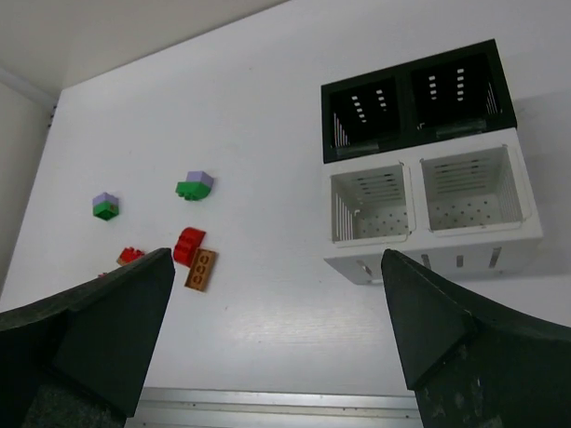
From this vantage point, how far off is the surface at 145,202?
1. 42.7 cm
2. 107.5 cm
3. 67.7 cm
3.
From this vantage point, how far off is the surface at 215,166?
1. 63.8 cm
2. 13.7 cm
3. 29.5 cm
1.
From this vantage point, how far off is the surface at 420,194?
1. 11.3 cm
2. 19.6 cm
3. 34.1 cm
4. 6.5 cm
3.
